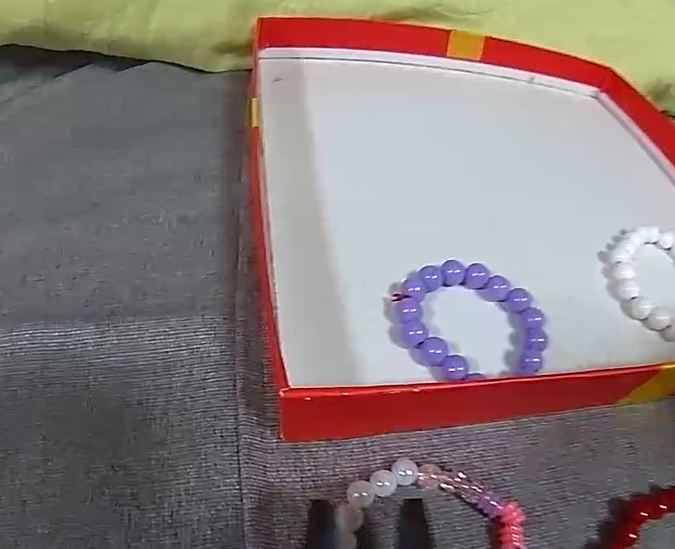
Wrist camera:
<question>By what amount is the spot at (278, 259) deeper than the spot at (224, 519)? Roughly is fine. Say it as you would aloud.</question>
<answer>seven centimetres</answer>
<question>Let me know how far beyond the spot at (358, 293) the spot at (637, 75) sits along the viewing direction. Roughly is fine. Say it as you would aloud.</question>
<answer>seventeen centimetres</answer>
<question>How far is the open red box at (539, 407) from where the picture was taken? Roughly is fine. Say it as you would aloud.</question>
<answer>fifteen centimetres</answer>
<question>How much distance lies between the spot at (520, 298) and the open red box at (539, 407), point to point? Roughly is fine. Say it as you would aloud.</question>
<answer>four centimetres</answer>
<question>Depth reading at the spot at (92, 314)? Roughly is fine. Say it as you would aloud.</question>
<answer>seventeen centimetres</answer>
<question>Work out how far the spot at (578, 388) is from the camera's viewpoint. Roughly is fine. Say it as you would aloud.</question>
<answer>fifteen centimetres</answer>
